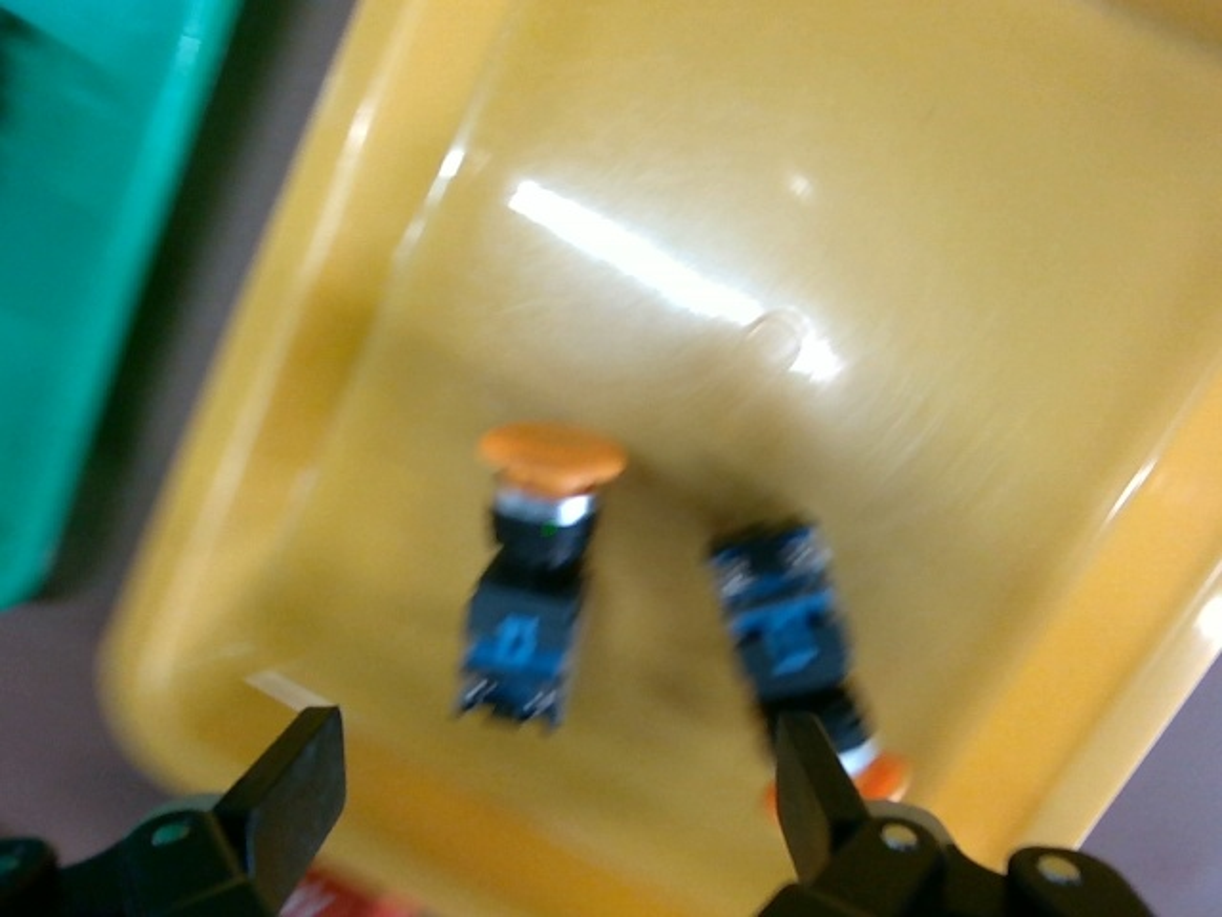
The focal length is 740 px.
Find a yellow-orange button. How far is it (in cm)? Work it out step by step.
Pixel: (548, 459)
Edge pixels: (481, 450), (620, 470)
Apparent size = sqrt((620 - 481)^2 + (470 - 450)^2) = 140 px
Actual size ≈ 3.7 cm
Distance from the camera = focal length * actual size / apparent size = 740 * 3.7 / 140 = 19.6 cm
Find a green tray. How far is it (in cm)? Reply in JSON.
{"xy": [104, 77], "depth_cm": 21.6}
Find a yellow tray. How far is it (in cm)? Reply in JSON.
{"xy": [871, 266], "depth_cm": 20.2}
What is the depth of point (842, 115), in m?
0.197
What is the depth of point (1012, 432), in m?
0.205
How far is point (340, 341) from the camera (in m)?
0.214
